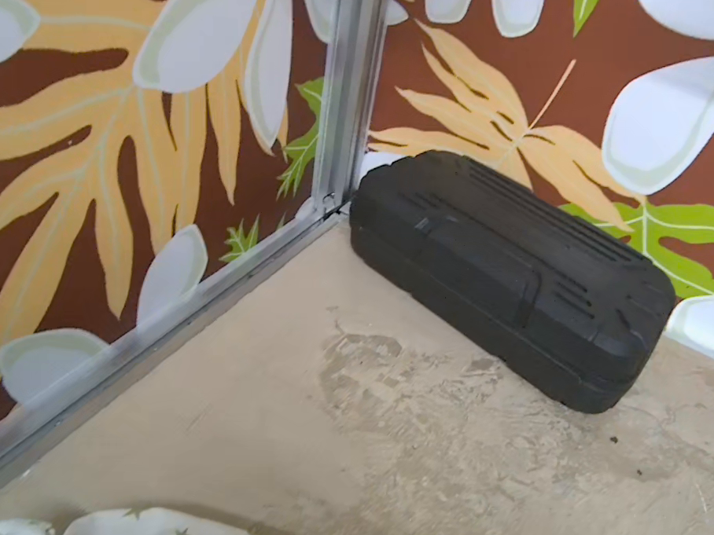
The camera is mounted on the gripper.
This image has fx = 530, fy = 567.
Q: Which is more close to camera, point (276, 181) or point (709, 159)?
A: Point (709, 159) sits closer.
Q: In this image, is point (440, 53) over 0.84 meters away from the camera? Answer yes or no.
A: No
Q: Can you tell how far point (292, 29) is from the camera? Use m. Round it.
A: About 0.44 meters.
Q: Of point (43, 97) and point (605, 173), which lies nearer to the camera?
A: Point (43, 97) is nearer the lens.
Q: What's the as-the-crow-flies distance from point (432, 366) to point (709, 159)? Use m. Round it.
A: I get 0.28 meters.
Q: How far away does point (432, 366) sit from the point where this was shot? Use m. Round it.
A: Somewhere near 0.36 meters.
